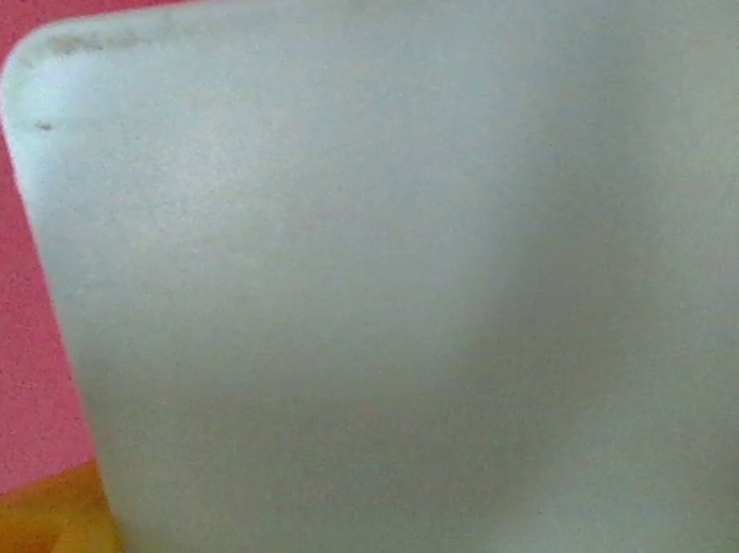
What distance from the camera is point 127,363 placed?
0.066 metres

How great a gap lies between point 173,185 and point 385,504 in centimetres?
3.5

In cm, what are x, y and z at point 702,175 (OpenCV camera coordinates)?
(2.8, -0.9, 5.7)

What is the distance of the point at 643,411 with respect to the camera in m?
0.062

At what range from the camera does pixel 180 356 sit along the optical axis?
6.5cm

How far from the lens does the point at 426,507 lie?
67 millimetres

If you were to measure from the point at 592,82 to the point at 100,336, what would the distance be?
48 millimetres

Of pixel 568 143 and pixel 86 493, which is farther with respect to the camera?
pixel 86 493

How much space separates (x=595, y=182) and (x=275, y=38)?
0.029 m

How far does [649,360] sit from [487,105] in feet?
0.087

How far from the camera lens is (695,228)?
5.8cm

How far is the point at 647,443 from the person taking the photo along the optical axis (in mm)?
63

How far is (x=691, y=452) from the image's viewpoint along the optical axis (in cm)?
6.3

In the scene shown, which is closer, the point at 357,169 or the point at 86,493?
the point at 357,169

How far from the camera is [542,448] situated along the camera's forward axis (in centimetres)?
6.4

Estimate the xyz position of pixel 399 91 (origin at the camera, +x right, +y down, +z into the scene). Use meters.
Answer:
(0.003, -0.015, 0.057)

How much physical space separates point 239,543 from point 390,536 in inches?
0.60

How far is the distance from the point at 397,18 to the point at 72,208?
3.2cm

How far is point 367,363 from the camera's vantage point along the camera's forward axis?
63mm

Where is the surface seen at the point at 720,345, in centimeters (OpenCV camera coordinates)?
(3.1, 0.6, 6.0)
